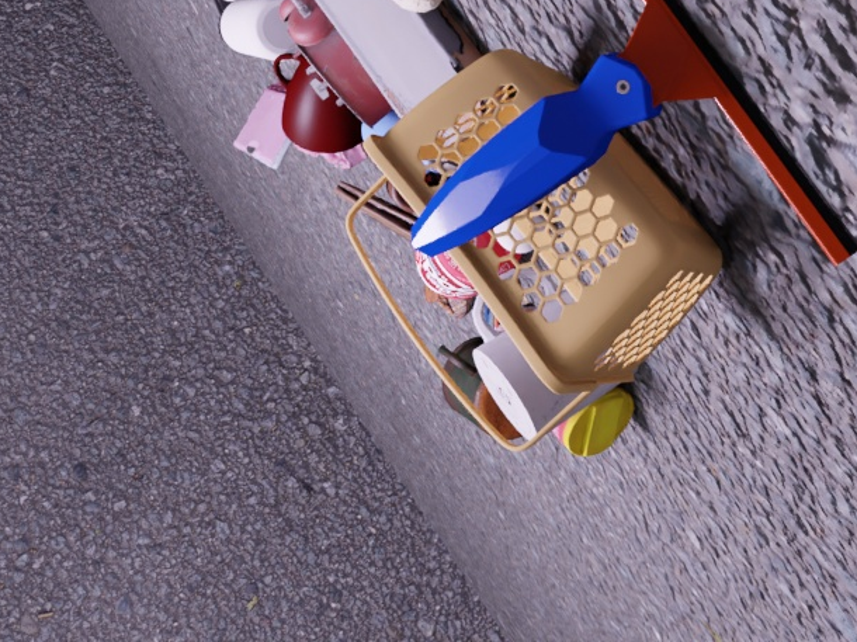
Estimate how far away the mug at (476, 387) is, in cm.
126.9
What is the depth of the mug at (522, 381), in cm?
99.6
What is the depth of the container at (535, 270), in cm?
74.5
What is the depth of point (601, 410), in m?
1.041
